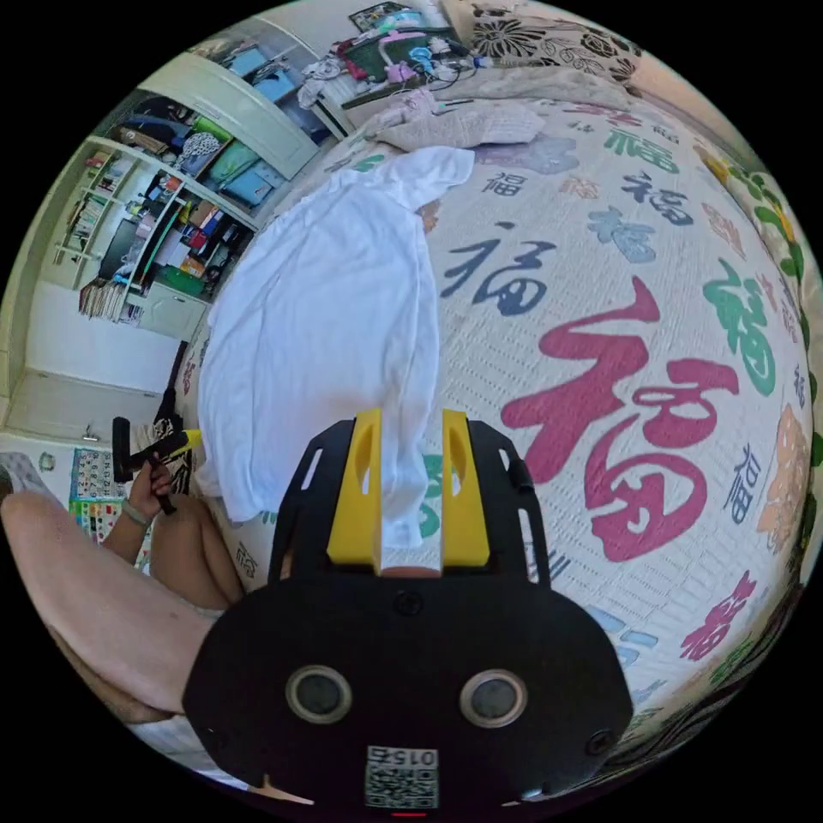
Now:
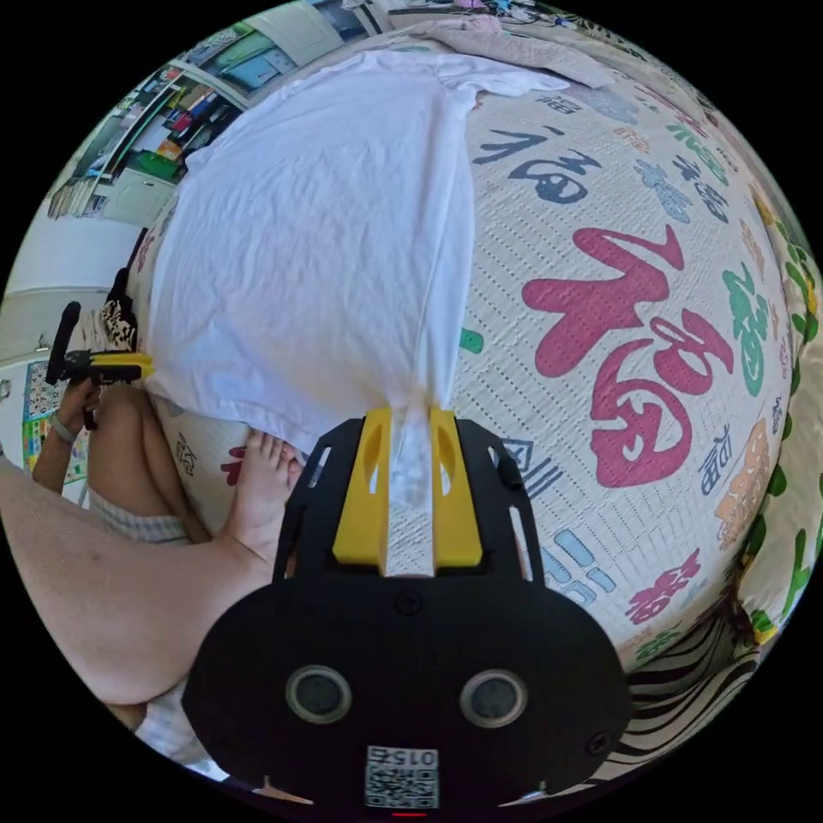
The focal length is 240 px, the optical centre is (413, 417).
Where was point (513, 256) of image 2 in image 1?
[488, 386]
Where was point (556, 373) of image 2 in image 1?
[545, 479]
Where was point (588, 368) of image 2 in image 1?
[575, 466]
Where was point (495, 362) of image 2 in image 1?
hidden
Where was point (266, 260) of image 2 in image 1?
[298, 411]
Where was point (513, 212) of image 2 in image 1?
[482, 340]
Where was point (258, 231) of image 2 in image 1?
[286, 384]
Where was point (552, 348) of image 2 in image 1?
[537, 458]
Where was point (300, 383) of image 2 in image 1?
hidden
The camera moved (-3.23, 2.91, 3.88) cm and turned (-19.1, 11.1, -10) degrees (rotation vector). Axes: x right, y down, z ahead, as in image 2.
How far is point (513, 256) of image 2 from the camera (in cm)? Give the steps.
Same point in image 1: (488, 386)
Lens distortion: too large to triangulate
Depth by eye ≈ 12.6 cm
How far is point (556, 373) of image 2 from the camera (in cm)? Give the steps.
Same point in image 1: (545, 479)
Lens distortion: too large to triangulate
Depth by eye ≈ 13.2 cm
